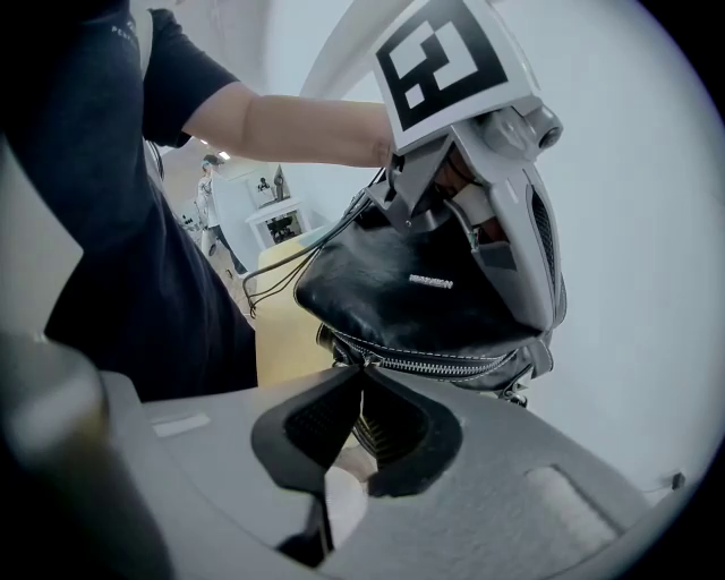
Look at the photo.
Is the bag at (395,290) more than 8.3 cm from where the picture was taken?
Yes.
What's the depth of the silver zipper at (437,369) in this frame, in centimeters?
9.8
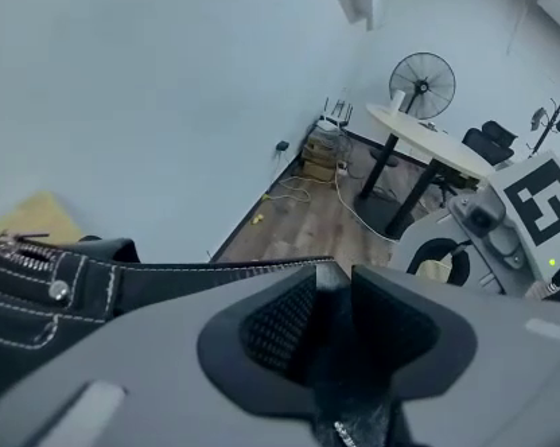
Is the point at (419,120) more than 200 cm from where the picture was taken?
No.
What's the depth of the point at (411,163) in this frame, in centimeters?
222.5
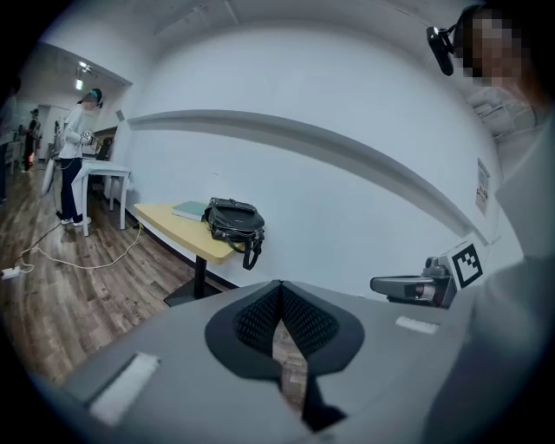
Is the bag at (232,221) more than 30 cm from where the picture was taken?
Yes.
What's the depth of the point at (224,270) in this frame, in centimeters?
111.0
